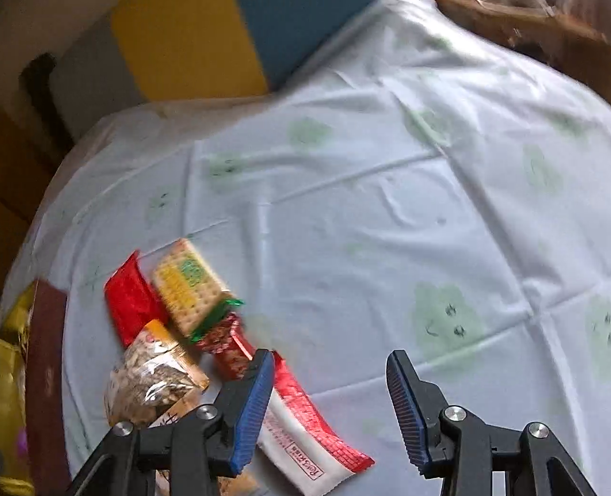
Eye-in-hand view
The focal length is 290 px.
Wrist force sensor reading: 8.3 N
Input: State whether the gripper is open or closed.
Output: The gripper is open.
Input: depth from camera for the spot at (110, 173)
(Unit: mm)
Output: 534 mm or so.
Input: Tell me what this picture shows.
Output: A pair of dark gripper fingers is over a table covered in a pale cloth, with several colourful packaged items grouped on the left.
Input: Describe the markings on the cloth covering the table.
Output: The cloth has faint green patches scattered over a pale background.
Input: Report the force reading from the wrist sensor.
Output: The wrist force sensor reads 8.3 N.
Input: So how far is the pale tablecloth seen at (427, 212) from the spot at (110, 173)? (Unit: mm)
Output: Approximately 637 mm.
